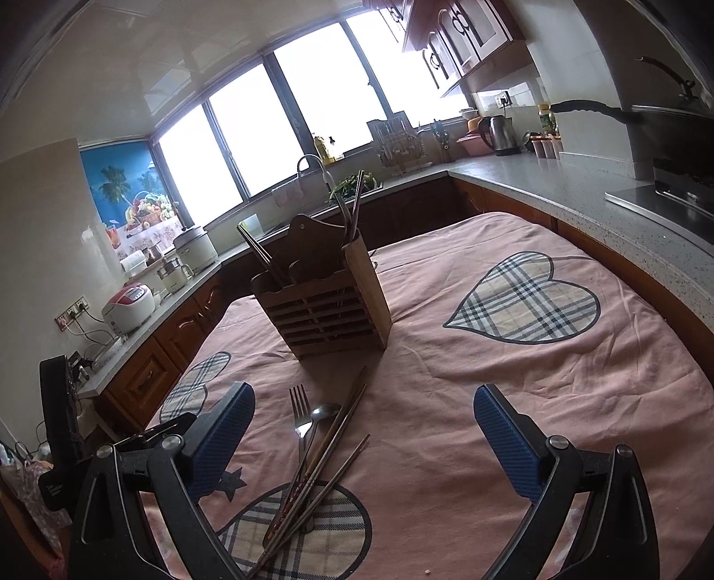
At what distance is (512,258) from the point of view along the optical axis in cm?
38.5

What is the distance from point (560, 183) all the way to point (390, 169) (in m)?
1.296

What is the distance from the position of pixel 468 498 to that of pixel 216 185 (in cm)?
261.8

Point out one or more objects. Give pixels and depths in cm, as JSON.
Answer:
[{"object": "fork", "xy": [300, 415], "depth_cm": 29.7}, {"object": "kettle", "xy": [500, 132], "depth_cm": 108.5}]

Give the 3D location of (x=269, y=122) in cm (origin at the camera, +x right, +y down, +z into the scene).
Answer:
(-74.8, -148.1, 175.6)

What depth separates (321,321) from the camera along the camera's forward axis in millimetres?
349

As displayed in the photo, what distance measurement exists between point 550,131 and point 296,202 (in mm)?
1681

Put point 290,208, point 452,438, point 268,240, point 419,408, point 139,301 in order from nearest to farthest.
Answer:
point 452,438 → point 419,408 → point 139,301 → point 268,240 → point 290,208

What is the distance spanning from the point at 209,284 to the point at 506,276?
60.95 inches

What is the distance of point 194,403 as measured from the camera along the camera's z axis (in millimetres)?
384

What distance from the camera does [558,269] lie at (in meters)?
0.312

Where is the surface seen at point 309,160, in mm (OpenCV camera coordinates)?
(-376, -1034, 1738)

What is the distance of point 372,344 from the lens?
0.352m

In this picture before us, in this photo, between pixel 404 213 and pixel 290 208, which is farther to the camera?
pixel 290 208

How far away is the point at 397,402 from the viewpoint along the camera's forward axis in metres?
0.263

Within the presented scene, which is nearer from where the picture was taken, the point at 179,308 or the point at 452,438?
the point at 452,438

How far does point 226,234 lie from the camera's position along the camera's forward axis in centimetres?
205.8

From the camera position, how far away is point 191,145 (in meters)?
1.815
